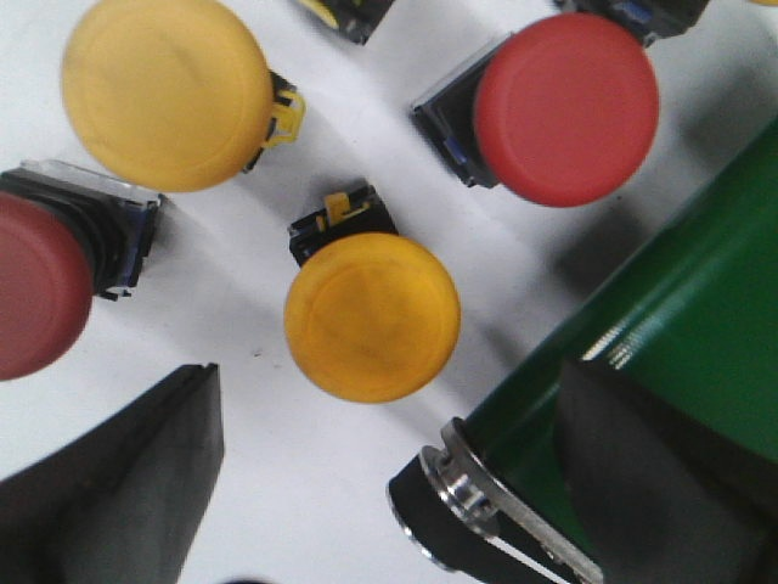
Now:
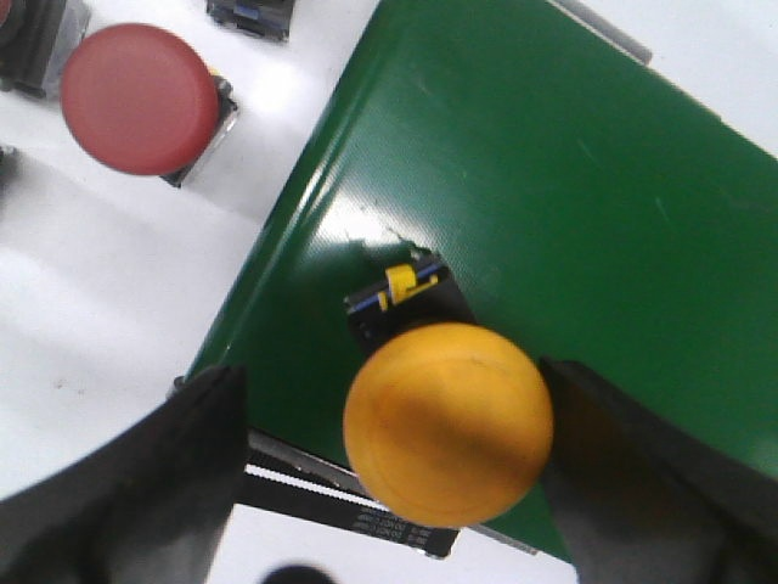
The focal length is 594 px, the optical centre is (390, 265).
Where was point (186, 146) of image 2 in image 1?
[604, 180]
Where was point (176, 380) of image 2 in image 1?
[454, 421]
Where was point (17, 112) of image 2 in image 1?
[309, 41]
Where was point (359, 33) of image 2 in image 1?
[710, 55]
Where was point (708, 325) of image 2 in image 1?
out of view
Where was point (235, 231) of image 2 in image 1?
[492, 241]
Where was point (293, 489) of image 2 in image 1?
[532, 574]
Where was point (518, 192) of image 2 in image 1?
out of view
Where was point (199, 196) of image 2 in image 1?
[469, 192]
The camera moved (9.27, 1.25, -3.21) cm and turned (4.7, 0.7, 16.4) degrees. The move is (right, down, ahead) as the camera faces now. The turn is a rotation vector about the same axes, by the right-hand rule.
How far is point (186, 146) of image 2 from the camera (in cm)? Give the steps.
In image 1: (604, 180)
Lens distortion: small
Without the rotation = (604, 180) rotated by (-4.7, -0.7, -16.4) degrees = (568, 174)
Shift in x = 568 - 186 = 382 px
Pixels from centre = 568 - 390 = 178 px
Depth = (focal length × move right - pixels from centre × move ahead) / shift = (594 × 9.27 - 178 × (-3.21)) / 382 = (5506.38 - (-571.38)) / 382 = 6077.76 / 382 = 15.9 cm
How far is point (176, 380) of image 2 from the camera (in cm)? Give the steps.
In image 1: (454, 421)
Lens distortion: small
Without the rotation = (454, 421) rotated by (-4.7, -0.7, -16.4) degrees = (498, 449)
Shift in x = 498 - 176 = 322 px
Pixels from centre = 498 - 390 = 108 px
Depth = (focal length × move right - pixels from centre × move ahead) / shift = (594 × 9.27 - 108 × (-3.21)) / 322 = (5506.38 - (-346.68)) / 322 = 5853.06 / 322 = 18.2 cm
